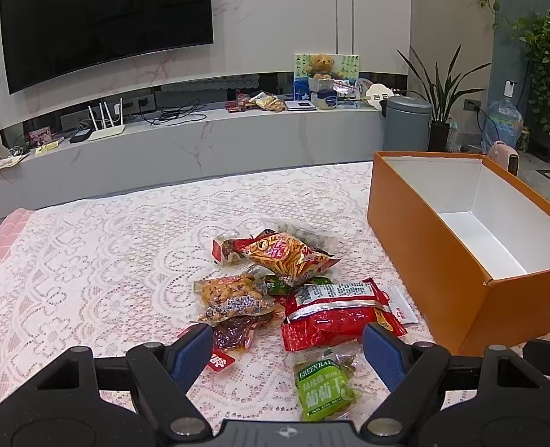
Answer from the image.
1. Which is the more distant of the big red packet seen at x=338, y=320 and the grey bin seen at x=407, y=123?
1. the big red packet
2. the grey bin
2. the grey bin
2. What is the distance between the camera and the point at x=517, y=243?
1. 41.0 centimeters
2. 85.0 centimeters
1. 41.0 centimeters
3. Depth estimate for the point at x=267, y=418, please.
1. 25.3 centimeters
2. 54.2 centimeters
1. 25.3 centimeters
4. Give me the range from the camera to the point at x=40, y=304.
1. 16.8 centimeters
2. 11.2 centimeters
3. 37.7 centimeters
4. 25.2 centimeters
3. 37.7 centimeters
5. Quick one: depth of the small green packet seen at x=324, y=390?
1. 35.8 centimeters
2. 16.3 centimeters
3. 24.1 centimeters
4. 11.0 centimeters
3. 24.1 centimeters
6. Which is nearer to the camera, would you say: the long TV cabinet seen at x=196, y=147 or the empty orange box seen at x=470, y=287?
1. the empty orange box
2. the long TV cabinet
1. the empty orange box
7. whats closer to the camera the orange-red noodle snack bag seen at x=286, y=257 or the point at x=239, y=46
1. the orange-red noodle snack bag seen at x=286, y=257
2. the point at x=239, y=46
1. the orange-red noodle snack bag seen at x=286, y=257
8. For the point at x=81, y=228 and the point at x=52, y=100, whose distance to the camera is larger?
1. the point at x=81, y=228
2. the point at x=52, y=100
2. the point at x=52, y=100
